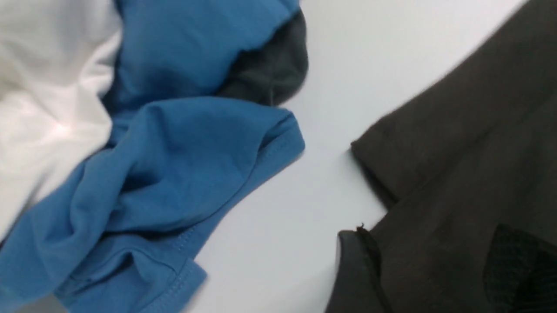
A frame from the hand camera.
nearer item, pixel (206, 248) vs the flat cloth at (456, 152): The flat cloth at (456, 152).
lens-to-pixel (248, 107) distance: 16.4cm.
3D distance between the flat cloth at (456, 152) and pixel (206, 248): 12.2cm.
pixel (226, 47) camera distance: 16.0cm.
